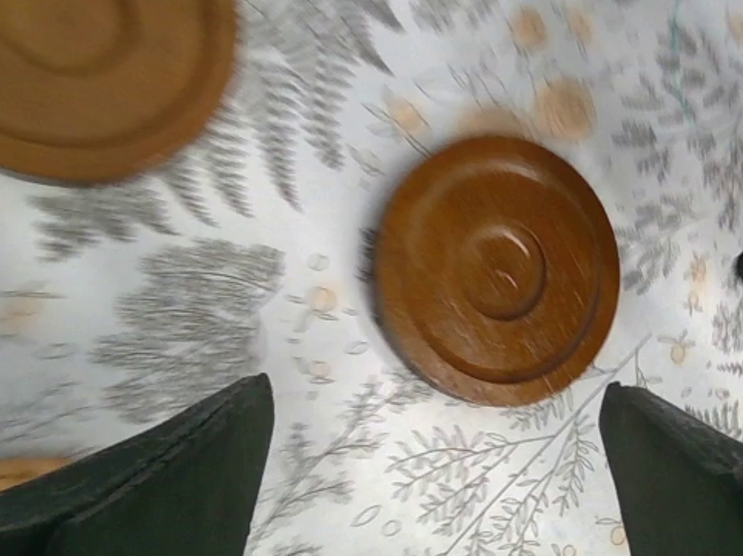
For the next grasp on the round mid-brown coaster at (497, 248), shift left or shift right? right
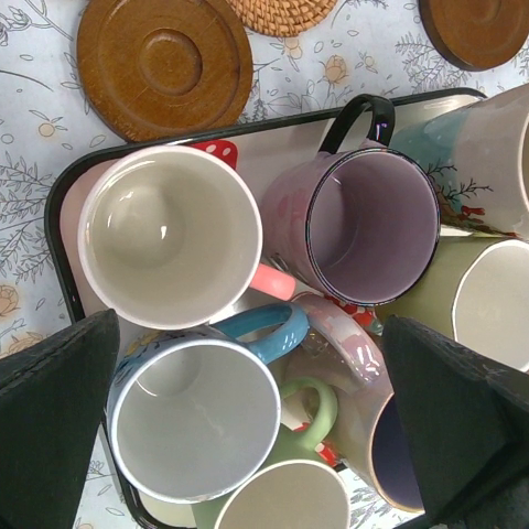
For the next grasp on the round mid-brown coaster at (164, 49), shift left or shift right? left
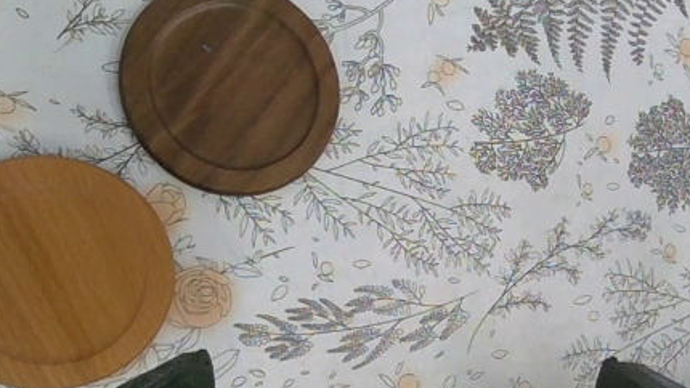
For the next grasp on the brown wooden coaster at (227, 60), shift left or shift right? left
